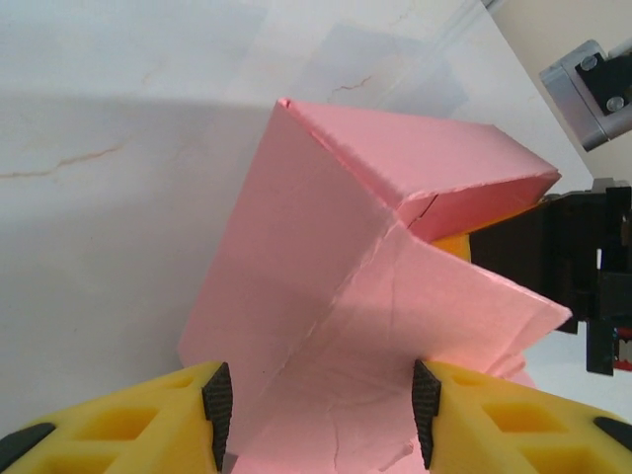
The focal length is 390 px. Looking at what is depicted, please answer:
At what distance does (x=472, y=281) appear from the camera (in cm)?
8.2

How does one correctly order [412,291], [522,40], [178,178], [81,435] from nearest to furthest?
1. [81,435]
2. [412,291]
3. [178,178]
4. [522,40]

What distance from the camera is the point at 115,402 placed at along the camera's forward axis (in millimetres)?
72

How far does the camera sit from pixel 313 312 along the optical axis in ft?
0.284

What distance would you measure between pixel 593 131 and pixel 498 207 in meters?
0.048

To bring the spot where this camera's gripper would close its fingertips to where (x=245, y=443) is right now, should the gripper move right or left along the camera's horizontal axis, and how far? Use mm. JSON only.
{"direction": "left", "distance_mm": 23}

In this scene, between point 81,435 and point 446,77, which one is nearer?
point 81,435

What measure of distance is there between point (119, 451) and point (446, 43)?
52.7 centimetres

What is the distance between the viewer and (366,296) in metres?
0.081

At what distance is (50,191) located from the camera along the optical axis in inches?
6.19

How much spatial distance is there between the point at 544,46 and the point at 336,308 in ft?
2.487

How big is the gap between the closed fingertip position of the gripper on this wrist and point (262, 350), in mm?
18

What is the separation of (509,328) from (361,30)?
34.9 cm

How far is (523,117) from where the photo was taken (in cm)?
51.1

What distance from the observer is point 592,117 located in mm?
155

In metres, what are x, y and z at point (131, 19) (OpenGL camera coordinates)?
(-0.105, 0.124, -0.219)

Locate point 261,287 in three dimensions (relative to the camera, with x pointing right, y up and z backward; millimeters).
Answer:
(-14, -13, -100)

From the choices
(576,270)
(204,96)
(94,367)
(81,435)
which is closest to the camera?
(81,435)

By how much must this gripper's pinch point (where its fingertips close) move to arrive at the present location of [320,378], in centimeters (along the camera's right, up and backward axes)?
(-0.1, 0.0, -0.3)

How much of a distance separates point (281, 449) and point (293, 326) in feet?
0.164

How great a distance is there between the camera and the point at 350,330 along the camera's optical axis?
0.285ft

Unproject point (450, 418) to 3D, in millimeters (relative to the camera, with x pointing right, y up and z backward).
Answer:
(24, -33, -69)

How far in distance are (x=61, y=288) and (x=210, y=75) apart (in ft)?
0.492

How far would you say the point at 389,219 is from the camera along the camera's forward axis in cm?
7.2

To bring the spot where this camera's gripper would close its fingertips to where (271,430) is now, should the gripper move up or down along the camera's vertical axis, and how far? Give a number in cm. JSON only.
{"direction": "down", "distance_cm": 2.0}

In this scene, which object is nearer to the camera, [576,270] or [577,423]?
[577,423]

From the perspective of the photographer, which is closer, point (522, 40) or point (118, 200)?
point (118, 200)
